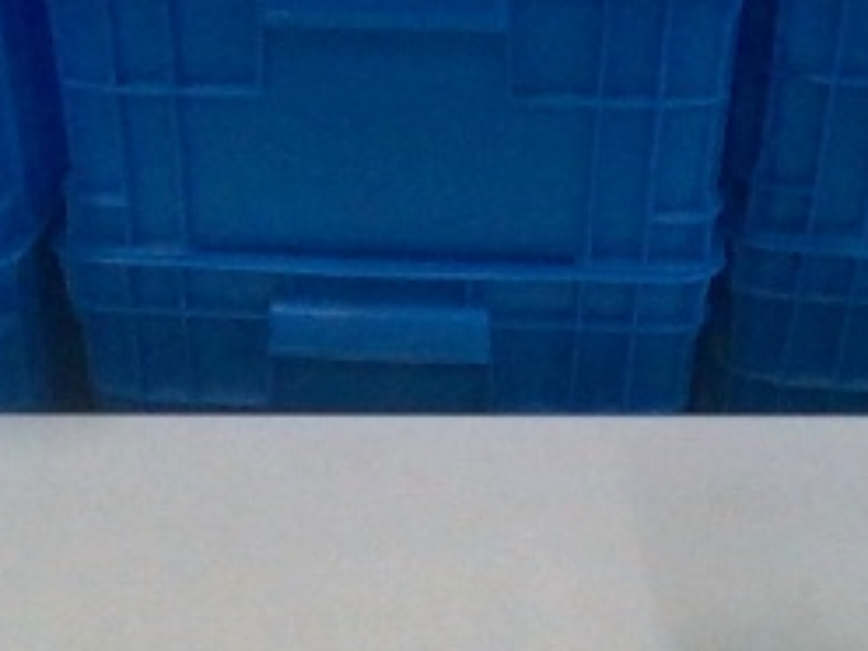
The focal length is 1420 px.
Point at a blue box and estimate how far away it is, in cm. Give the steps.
Position in the image: (470, 78)
Edge pixels: (53, 20), (732, 27)
Span in the image = √((732 - 53)² + (27 - 20)²) = 679 px
Real span ≈ 29.0 cm
Distance from the camera = focal length × real span / span in the image = 1420 × 29.0 / 679 = 60.6 cm
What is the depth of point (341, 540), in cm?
55.4
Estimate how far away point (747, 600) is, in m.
0.523
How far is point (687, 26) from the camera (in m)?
0.600
